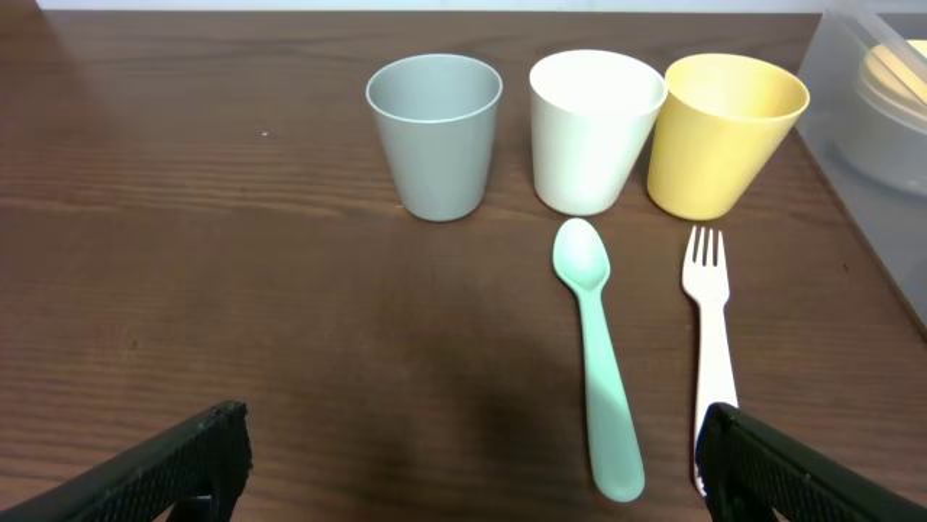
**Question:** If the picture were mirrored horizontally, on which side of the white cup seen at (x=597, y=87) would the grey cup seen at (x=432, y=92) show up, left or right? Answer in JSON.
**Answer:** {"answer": "right"}

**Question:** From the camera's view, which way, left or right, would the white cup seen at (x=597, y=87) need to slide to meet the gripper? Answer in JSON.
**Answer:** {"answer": "left"}

